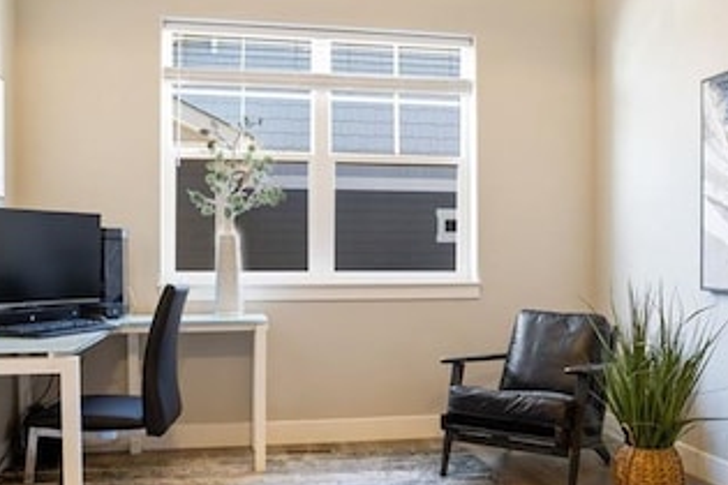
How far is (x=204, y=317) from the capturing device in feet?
12.2

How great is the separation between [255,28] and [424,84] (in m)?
1.05

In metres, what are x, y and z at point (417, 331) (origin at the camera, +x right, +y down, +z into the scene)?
(0.32, 0.54, 4.21)

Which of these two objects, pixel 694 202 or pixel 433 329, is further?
pixel 433 329

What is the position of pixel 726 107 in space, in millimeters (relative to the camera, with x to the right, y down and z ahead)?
(1645, -610, 3180)

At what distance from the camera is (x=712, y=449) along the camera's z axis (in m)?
3.31

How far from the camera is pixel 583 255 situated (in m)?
4.41

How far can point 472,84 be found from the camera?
4323 mm

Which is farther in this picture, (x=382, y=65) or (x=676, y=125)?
(x=382, y=65)

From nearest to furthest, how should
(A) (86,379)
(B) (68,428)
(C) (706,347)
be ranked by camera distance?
(B) (68,428)
(C) (706,347)
(A) (86,379)

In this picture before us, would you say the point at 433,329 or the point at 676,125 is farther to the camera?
the point at 433,329

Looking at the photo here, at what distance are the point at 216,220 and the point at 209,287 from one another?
38 centimetres

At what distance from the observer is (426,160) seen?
14.2ft

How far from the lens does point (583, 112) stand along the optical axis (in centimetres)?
442

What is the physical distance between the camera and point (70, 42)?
3901mm

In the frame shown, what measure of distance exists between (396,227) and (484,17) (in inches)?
54.4

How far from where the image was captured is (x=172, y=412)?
297 centimetres

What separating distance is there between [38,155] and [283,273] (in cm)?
148

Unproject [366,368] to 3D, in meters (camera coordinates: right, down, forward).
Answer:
(0.02, 0.75, 4.15)

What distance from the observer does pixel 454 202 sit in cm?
439

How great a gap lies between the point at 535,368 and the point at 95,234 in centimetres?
234

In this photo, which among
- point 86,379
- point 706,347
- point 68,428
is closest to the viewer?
point 68,428

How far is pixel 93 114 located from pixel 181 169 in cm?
55
